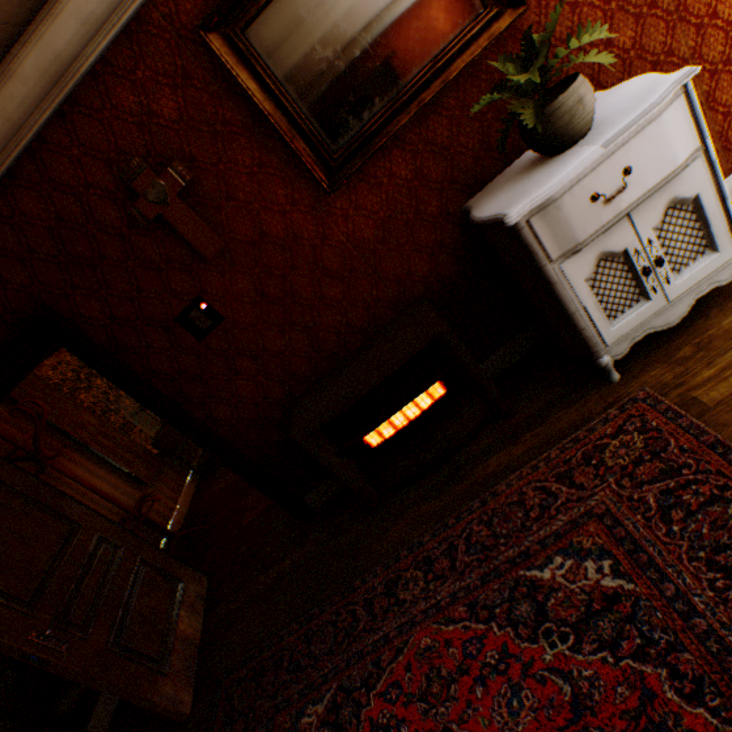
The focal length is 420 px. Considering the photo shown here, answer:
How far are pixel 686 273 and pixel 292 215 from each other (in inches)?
86.7

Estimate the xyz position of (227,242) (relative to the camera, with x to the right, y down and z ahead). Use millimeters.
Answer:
(-853, -753, 2615)

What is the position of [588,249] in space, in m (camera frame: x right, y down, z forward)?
(1.09, -0.57, 2.07)

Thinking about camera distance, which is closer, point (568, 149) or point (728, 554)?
point (728, 554)

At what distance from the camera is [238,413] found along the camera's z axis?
3115mm

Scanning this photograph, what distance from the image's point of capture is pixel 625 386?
2361 mm

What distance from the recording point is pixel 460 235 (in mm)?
2752

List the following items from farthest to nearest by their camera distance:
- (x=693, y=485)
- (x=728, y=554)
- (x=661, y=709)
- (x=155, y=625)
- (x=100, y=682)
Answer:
1. (x=155, y=625)
2. (x=100, y=682)
3. (x=693, y=485)
4. (x=728, y=554)
5. (x=661, y=709)

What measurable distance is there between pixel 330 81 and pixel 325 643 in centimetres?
320

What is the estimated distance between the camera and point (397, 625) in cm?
222

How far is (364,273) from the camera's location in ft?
9.14

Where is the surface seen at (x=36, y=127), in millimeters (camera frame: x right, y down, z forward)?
(-1716, -1236, 2245)

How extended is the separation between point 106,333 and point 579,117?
2.94 metres

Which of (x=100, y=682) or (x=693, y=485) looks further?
(x=100, y=682)

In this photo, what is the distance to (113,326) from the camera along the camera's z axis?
2.75m

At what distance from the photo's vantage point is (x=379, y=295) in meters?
2.86

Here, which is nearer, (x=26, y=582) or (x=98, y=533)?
(x=26, y=582)

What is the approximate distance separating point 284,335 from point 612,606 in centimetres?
232

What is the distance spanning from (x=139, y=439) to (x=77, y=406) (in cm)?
100

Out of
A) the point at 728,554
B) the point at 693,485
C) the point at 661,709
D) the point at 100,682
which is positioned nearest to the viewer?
the point at 661,709

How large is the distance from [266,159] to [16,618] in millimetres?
3085

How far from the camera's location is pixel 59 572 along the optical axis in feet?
9.38

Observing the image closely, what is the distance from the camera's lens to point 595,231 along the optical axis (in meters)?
2.01
